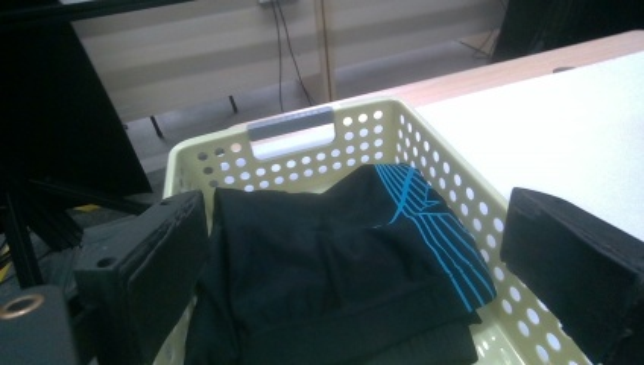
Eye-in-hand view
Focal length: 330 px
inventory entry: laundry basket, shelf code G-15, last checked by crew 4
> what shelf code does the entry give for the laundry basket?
the shelf code is G-15.
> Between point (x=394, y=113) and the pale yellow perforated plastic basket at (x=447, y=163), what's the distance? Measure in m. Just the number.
0.086
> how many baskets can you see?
there's one basket.
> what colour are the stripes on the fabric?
the stripes are bright blue.
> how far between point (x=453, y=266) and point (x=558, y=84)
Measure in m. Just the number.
0.391
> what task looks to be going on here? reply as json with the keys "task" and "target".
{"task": "picking up or placing a piece of clothing", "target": "dark garment in a basket"}
